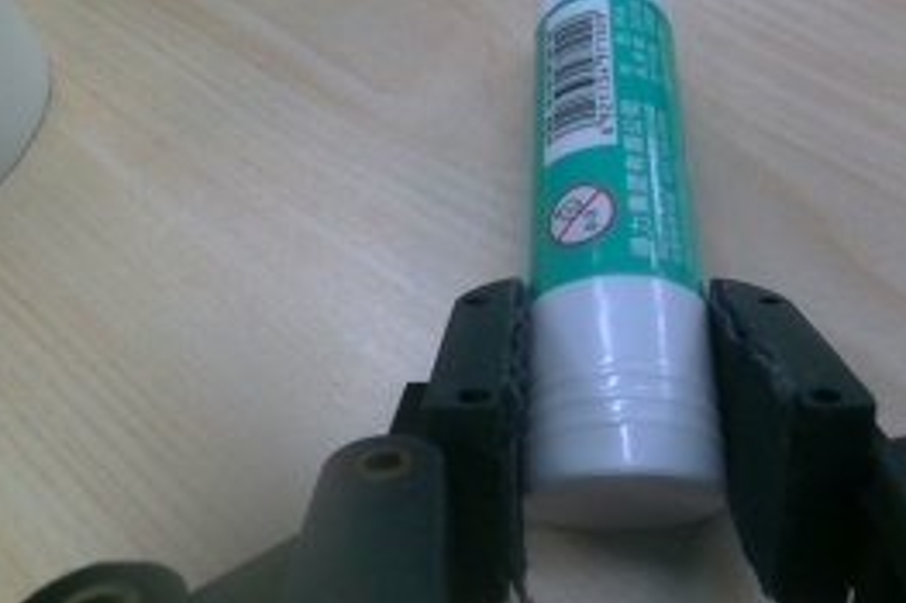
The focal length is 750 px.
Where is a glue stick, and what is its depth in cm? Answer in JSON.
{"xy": [625, 446], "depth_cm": 8.2}
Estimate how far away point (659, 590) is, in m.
0.100
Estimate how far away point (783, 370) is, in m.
0.078
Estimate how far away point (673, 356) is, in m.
0.088
